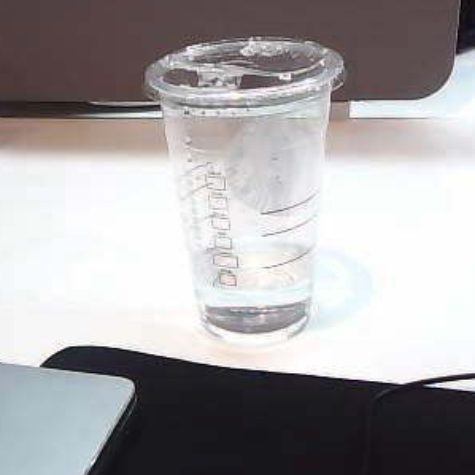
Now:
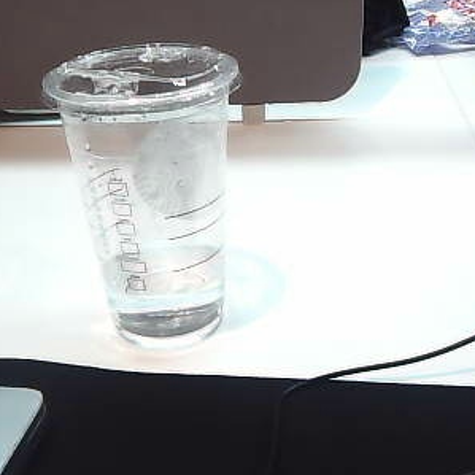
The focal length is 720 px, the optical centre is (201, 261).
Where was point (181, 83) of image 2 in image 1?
[287, 78]
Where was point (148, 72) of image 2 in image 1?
[251, 66]
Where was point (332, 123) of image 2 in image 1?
[422, 122]
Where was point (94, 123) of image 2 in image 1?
[196, 116]
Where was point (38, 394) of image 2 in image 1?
[130, 384]
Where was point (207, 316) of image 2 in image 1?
[294, 315]
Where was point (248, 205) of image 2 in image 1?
[333, 204]
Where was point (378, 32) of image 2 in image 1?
[468, 31]
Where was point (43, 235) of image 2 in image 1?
[128, 226]
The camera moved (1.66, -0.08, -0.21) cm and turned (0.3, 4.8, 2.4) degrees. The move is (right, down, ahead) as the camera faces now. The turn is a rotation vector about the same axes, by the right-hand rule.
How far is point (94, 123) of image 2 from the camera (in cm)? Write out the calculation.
Same point in image 1: (196, 116)
Lens distortion: small
With the camera's turn undone = (196, 116) rotated by (-0.3, -4.8, -2.4) degrees = (130, 121)
Disparity in x = 130 - 94 = 36 px
Pixels from centre = 130 - 201 = -71 px
Depth = (focal length · move right - pixels from centre · move ahead) / disparity = (720 · 1.66 - (-71) · (-0.21)) / 36 = (1195.2 - 14.91) / 36 = 1180.29 / 36 = 32.8 cm
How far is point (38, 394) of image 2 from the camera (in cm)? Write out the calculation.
Same point in image 1: (130, 384)
Lens distortion: small
With the camera's turn undone = (130, 384) rotated by (-0.3, -4.8, -2.4) degrees = (74, 394)
Disparity in x = 74 - 38 = 36 px
Pixels from centre = 74 - 201 = -127 px
Depth = (focal length · move right - pixels from centre · move ahead) / disparity = (720 · 1.66 - (-127) · (-0.21)) / 36 = (1195.2 - 26.67) / 36 = 1168.53 / 36 = 32.5 cm
